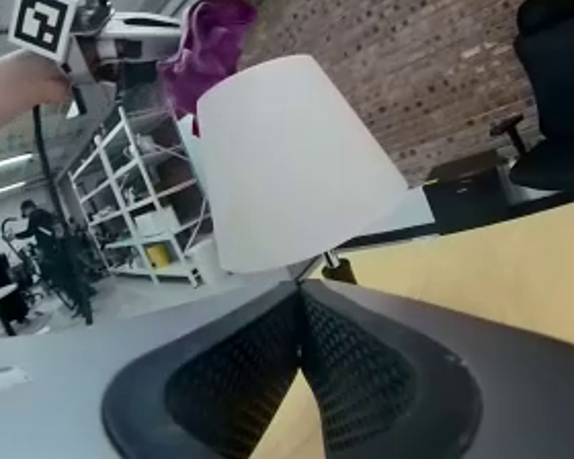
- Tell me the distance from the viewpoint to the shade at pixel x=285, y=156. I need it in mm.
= 248
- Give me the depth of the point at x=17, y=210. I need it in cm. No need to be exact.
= 391
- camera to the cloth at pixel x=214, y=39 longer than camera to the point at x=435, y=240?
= Nope.
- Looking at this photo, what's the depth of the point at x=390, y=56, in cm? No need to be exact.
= 172
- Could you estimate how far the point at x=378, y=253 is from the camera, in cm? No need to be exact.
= 66
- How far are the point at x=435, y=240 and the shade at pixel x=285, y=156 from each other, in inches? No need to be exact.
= 18
